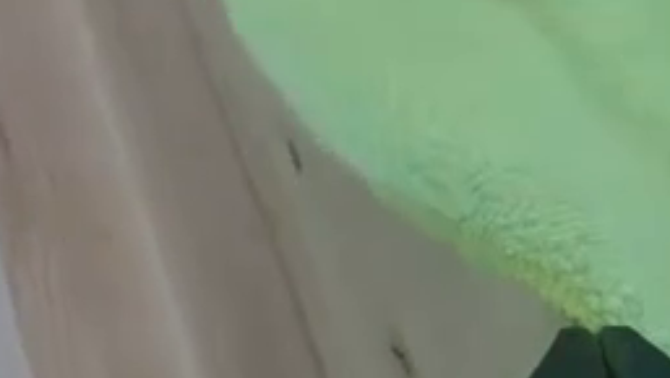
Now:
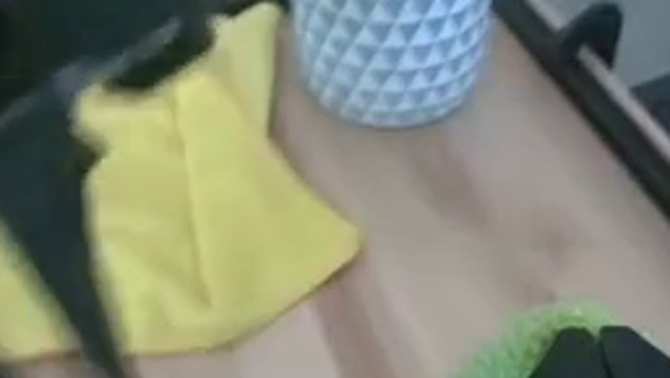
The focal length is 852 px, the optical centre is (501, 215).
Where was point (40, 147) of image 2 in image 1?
moved
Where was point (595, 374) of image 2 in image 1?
on the gripper
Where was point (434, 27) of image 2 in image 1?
out of view
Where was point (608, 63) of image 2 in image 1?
out of view
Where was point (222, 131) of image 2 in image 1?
out of view
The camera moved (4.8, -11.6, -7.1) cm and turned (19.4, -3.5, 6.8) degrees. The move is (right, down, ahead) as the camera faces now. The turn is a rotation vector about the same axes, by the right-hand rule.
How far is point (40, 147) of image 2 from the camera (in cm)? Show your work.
Match in image 1: it moved, so can't triangulate
Depth ≈ 21.6 cm
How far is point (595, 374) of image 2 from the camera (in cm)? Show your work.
Match in image 1: it moves with the camera, so can't triangulate
Depth ≈ 9.1 cm
